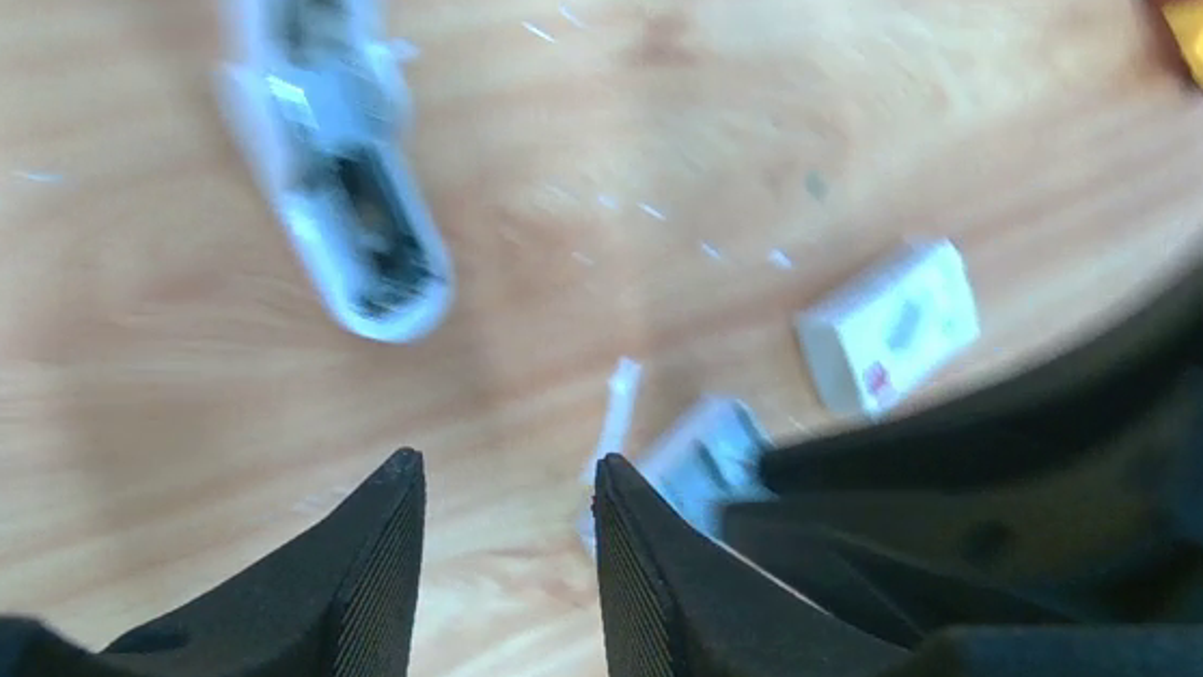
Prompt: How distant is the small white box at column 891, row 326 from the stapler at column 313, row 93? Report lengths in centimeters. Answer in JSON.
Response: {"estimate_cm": 17.6}

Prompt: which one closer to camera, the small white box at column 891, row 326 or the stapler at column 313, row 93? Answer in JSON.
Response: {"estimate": "stapler"}

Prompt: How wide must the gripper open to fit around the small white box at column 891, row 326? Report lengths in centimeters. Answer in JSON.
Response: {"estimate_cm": 3.6}

